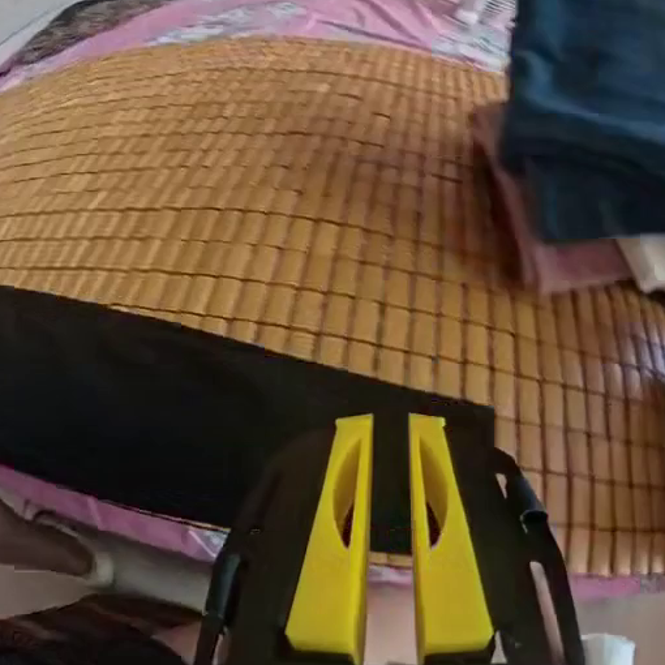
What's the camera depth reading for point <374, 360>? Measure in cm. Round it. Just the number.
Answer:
26
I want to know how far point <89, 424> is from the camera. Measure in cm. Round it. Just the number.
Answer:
24
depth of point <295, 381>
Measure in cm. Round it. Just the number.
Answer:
26
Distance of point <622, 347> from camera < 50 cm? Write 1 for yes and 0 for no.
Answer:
1
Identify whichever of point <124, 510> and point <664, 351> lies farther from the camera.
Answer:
point <664, 351>
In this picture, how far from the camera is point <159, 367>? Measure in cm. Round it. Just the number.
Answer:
26
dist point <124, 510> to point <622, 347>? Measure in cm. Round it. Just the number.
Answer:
44
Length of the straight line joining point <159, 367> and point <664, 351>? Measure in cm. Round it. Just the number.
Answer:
47
